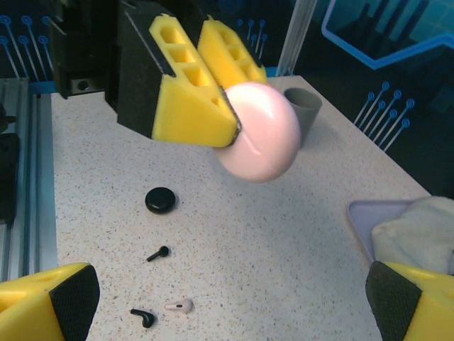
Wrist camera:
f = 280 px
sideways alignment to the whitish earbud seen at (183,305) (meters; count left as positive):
+0.06
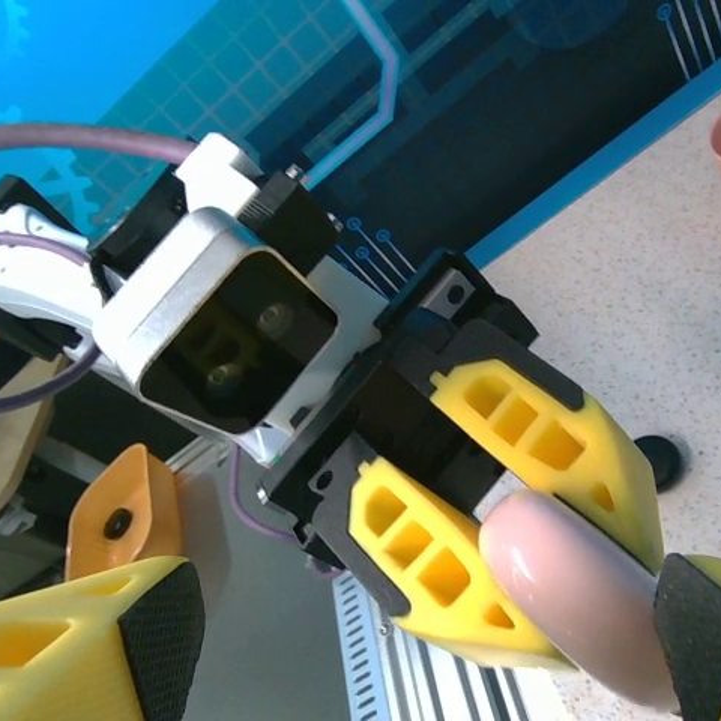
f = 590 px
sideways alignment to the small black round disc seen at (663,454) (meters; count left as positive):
-0.19
